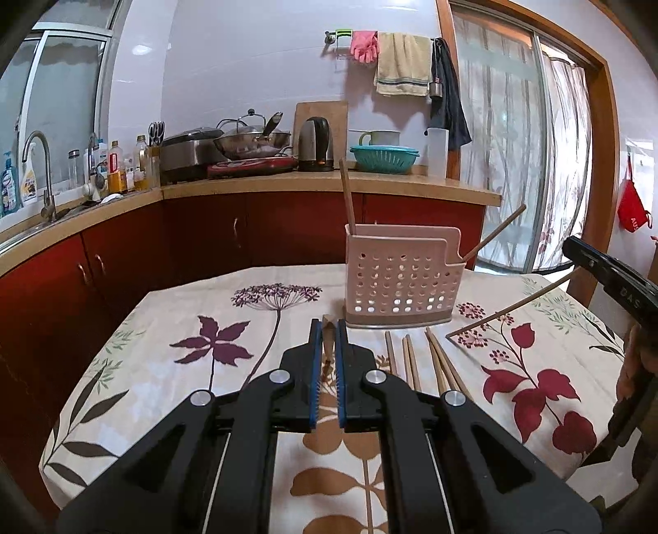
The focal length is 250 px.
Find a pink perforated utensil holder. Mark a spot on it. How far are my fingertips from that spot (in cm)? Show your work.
Where the fingertips would meet: at (327, 331), depth ≈ 13.1 cm
Pink perforated utensil holder: at (405, 273), depth ≈ 34.0 cm
Ahead = object depth - fingertip depth = 34.0 - 13.1 = 20.9 cm
Right of the fingertips ≈ 10.7 cm
Down from the fingertips ≈ -2.4 cm
Total distance = √(ahead² + right² + down²) = √(20.9² + 10.7² + (-2.4)²) = 23.6 cm
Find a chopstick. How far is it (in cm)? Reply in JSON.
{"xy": [387, 334], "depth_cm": 36.2}
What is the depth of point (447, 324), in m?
0.380
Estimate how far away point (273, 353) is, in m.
0.326
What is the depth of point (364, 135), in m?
0.973
